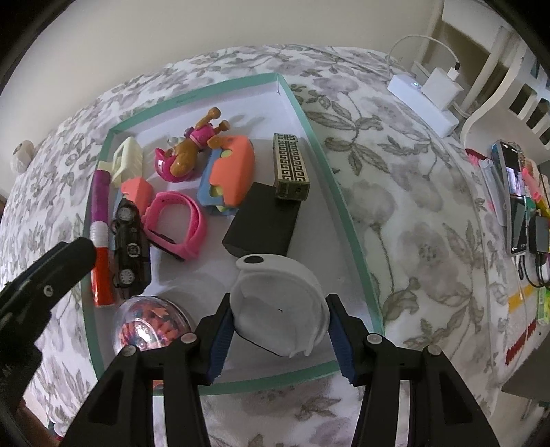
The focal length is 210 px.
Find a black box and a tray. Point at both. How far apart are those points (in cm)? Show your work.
Black box: pixel (264, 221), depth ≈ 13.8 cm
Tray: pixel (260, 106), depth ≈ 20.9 cm
Gap across the image ≈ 14.5 cm
Depth gap = 20.9 − 13.8 = 7.1 cm
Total distance = √(gap across the image² + depth gap²) = √(14.5² + 7.1²) = 16.1 cm
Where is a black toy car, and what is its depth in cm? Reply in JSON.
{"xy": [132, 261], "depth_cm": 11.8}
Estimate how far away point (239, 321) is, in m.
0.099
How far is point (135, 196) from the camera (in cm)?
15.5
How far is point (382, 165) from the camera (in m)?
0.186
